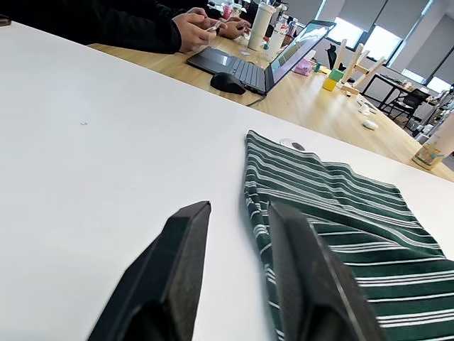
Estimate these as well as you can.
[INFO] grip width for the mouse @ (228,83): 44 mm
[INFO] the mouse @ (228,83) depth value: 511 mm
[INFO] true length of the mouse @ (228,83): 81 mm
